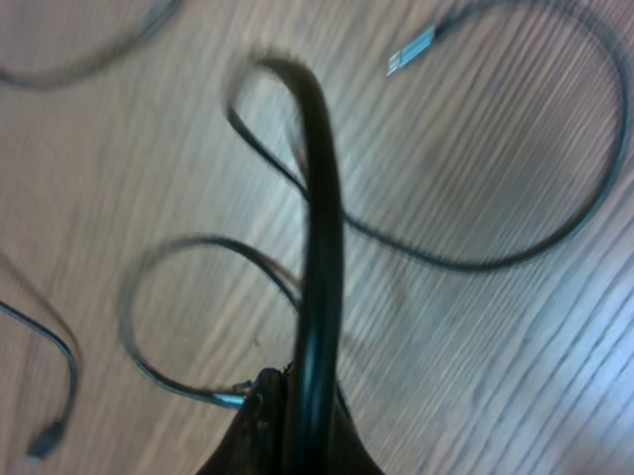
**I need the actual distance from the point at <214, 255> to the point at <437, 451>, not the on-screen one.
[a] 10.1 cm [b] 18.9 cm**
b

**How much distance separates the camera from the point at <437, 451>?
[a] 18.5 cm [b] 27.3 cm [c] 12.6 cm [d] 8.5 cm**
b

**Checking: how far is the point at <105, 341> from my camera right now?
[a] 29.8 cm [b] 53.6 cm**
a

**How far away from the viewer does the point at <214, 255> sit?
[a] 53.0 cm [b] 27.3 cm**
b

**depth of the point at <272, 354> relative to the point at <600, 189>, how much more
[a] 2.4 cm [b] 4.6 cm**
b

**Checking: how far is the point at <272, 354> from the point at <600, 189>?
[a] 65.8 cm [b] 21.2 cm [c] 37.4 cm**
b

**What's the camera depth reading for the point at <403, 116>?
[a] 24.2 cm [b] 43.3 cm**
a

